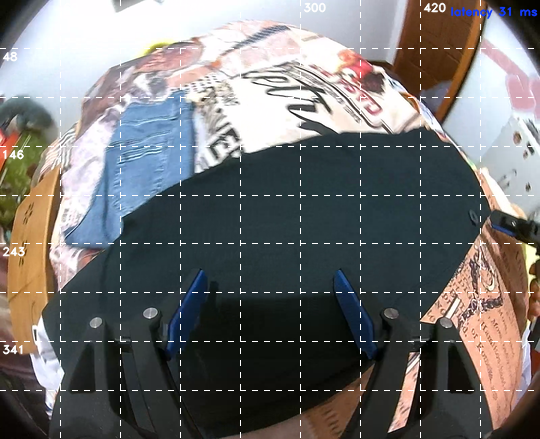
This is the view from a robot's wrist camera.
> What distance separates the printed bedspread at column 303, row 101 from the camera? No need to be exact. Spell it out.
two hundred fifty-six millimetres
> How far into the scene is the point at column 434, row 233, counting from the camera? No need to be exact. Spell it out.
one hundred fifty-two millimetres
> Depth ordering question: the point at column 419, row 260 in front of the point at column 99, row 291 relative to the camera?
yep
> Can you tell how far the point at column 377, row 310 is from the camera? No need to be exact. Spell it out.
seventy-three millimetres
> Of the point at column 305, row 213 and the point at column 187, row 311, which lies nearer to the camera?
the point at column 187, row 311
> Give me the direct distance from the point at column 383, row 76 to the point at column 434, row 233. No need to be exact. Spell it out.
three hundred ninety-one millimetres
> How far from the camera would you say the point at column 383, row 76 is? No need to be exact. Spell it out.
three hundred thirty-three millimetres
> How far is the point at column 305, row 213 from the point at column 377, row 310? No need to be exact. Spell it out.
one hundred six millimetres
